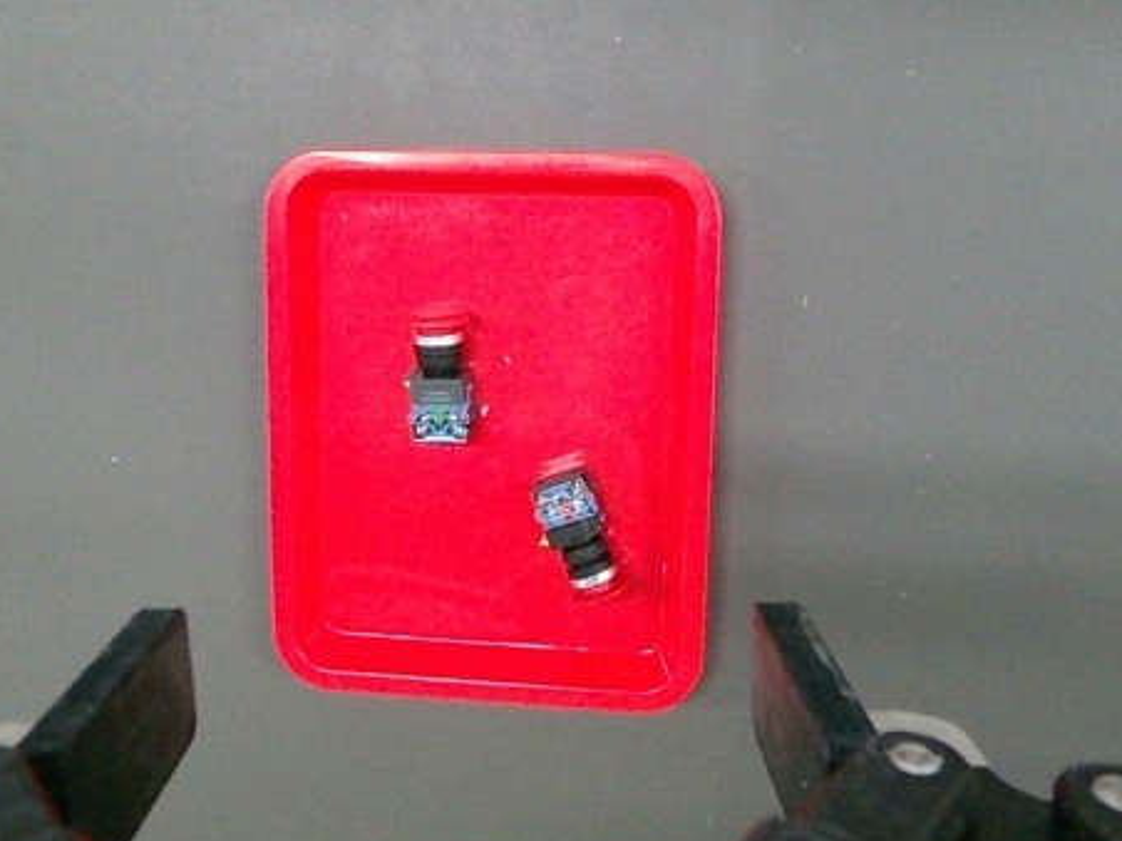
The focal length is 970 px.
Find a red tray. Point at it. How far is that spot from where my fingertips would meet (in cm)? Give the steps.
Where the fingertips would meet: pixel (476, 669), depth ≈ 16.4 cm
Red tray: pixel (582, 259), depth ≈ 57.6 cm
Forward = object depth − fingertip depth = 57.6 − 16.4 = 41.2 cm
Right of the fingertips ≈ 3.8 cm
Down from the fingertips ≈ -9.0 cm
Straight-line distance = √(forward² + right² + down²) = √(41.2² + 3.8² + (-9.0)²) = 42.3 cm
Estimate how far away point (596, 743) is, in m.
0.612
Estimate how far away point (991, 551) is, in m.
0.571
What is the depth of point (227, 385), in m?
0.611
